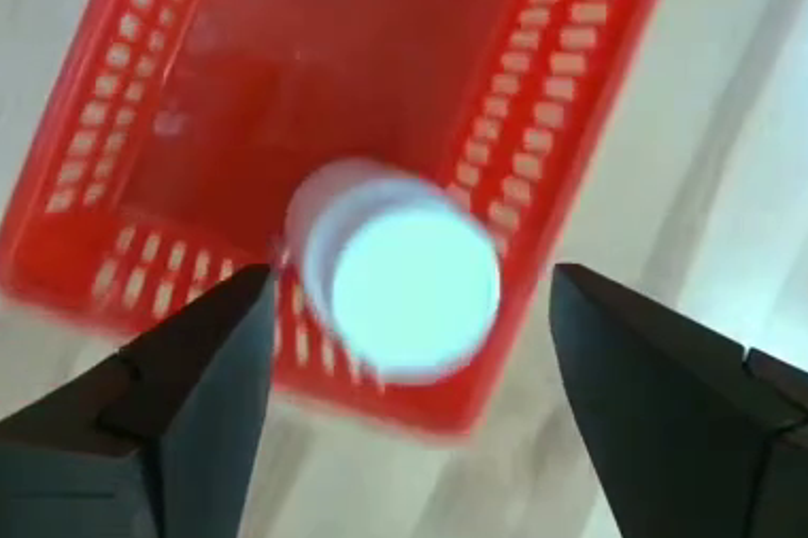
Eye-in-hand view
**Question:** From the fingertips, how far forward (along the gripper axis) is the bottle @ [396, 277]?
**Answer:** 2.6 centimeters ahead.

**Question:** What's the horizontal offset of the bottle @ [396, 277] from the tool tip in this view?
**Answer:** For the bottle @ [396, 277]: 0.4 centimeters left.

